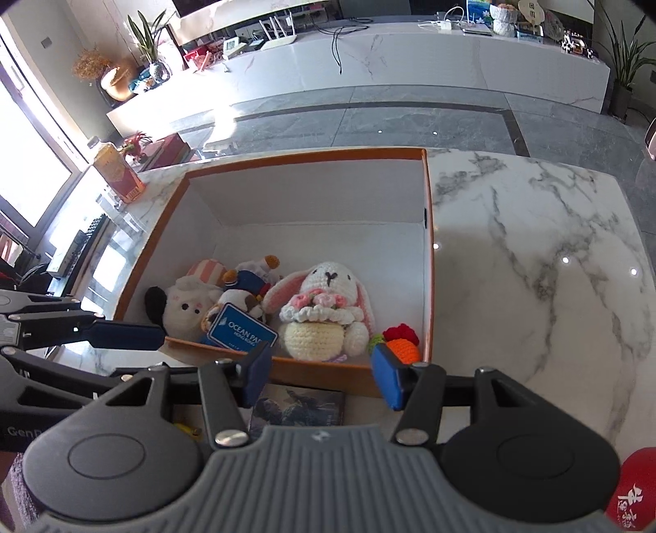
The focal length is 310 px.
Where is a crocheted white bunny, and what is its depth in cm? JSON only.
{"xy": [322, 302], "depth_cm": 25.5}
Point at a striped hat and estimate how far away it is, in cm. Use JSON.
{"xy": [208, 271], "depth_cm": 34.0}
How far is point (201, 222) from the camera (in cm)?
39.9
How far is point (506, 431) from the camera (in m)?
0.051
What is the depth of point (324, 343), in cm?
25.1
